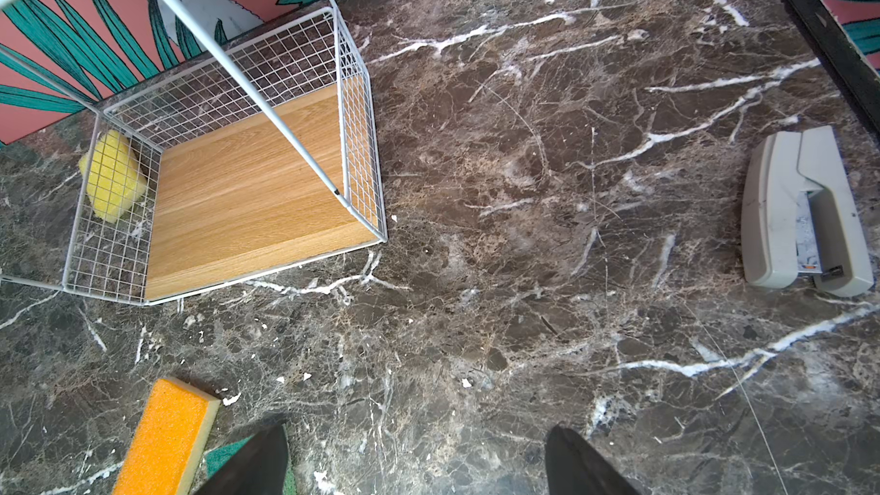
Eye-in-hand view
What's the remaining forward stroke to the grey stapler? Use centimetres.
14.1 cm

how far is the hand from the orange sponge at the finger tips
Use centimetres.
34.1 cm

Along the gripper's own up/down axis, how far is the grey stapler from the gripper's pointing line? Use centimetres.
up by 1.2 cm

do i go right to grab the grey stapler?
yes

